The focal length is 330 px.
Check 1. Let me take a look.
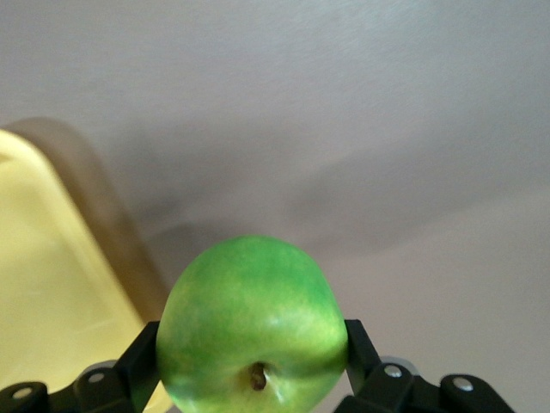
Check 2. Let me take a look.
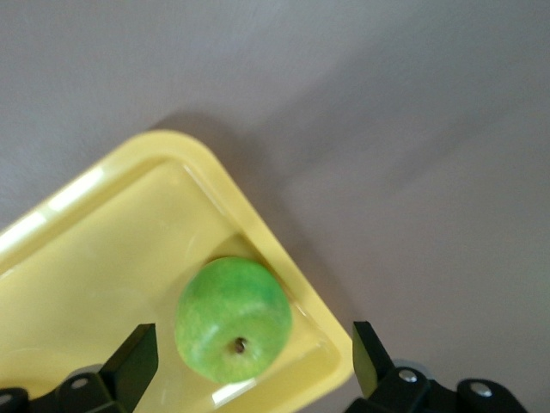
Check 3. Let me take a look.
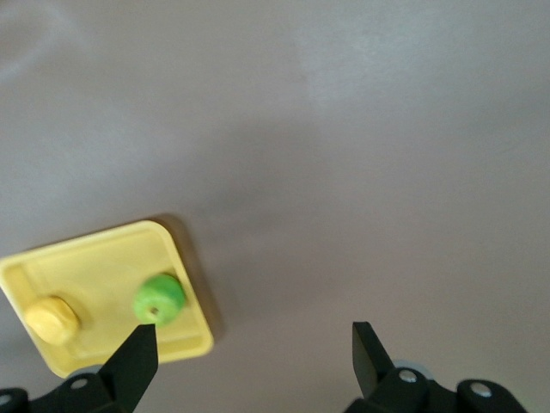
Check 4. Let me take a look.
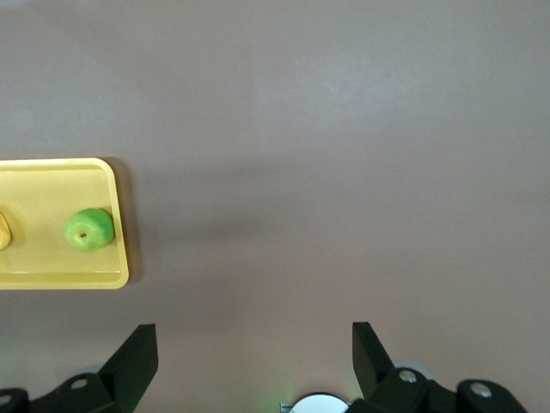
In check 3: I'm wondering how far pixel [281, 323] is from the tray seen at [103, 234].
Around 33.7 centimetres.
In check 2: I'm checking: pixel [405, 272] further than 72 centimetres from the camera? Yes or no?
No
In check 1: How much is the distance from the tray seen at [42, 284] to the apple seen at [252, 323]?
approx 24.1 centimetres
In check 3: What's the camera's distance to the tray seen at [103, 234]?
The tray seen at [103, 234] sits about 53.4 centimetres away.
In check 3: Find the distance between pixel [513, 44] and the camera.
The depth is 42.9 centimetres.
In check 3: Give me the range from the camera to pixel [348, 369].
61.3 centimetres.
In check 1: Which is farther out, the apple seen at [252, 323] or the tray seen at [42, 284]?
That's the tray.
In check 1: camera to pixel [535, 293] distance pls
29.5 centimetres from the camera.
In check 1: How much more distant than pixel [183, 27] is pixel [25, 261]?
Pixel [25, 261] sits 5.0 centimetres further back.
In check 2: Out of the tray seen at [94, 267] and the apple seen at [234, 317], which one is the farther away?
The tray is more distant.
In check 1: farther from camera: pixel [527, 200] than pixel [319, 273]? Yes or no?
Yes
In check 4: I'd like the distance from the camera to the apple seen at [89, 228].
The depth is 59.8 centimetres.
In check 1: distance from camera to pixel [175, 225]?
Depth: 25.9 centimetres.
